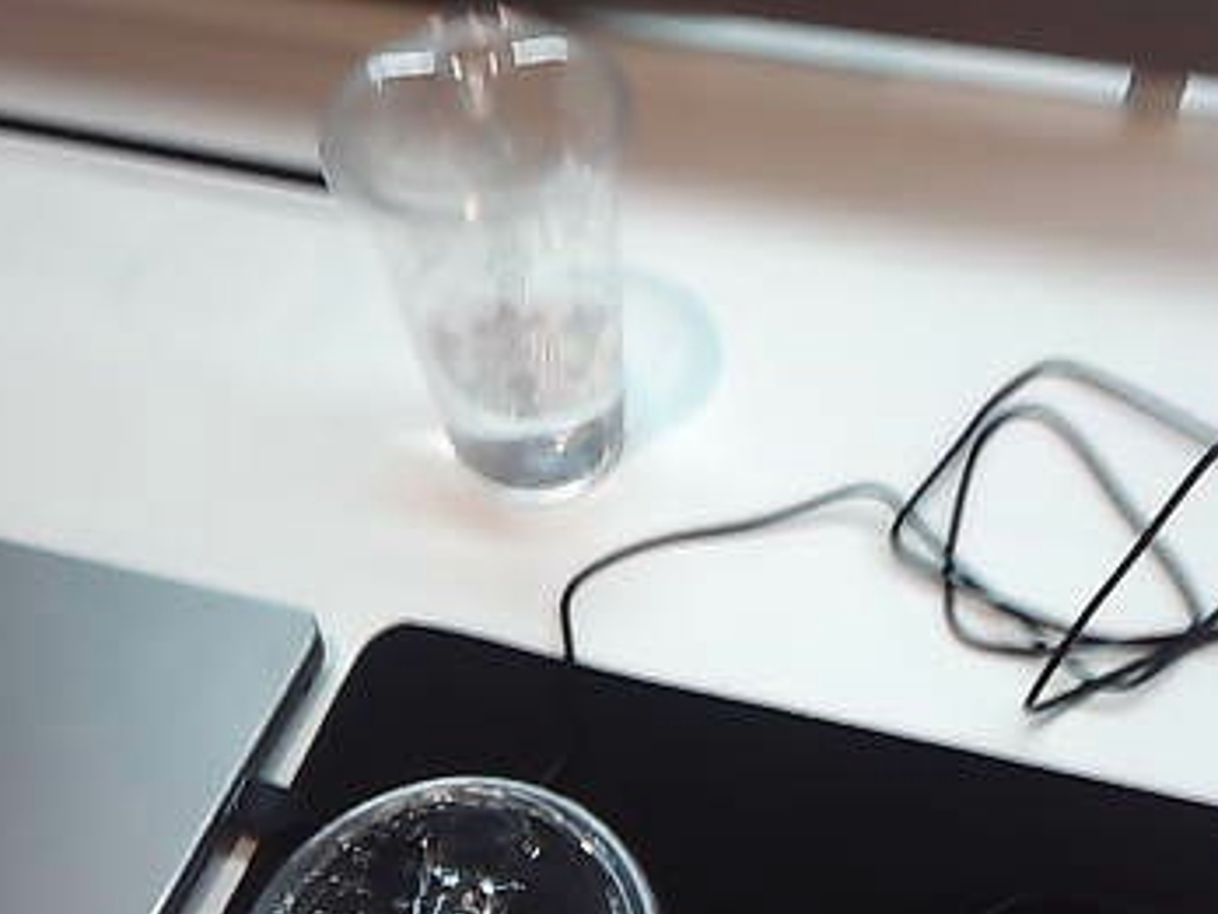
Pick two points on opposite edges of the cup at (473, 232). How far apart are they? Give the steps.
Physical span ~ 15.4 cm
Edge pixels: (468, 462), (478, 7)
Apparent span = sqrt((478 - 468)**2 + (462 - 7)**2) = 455 px
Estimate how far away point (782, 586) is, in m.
0.543
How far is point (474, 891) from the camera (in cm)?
35.5
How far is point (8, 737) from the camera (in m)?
0.502
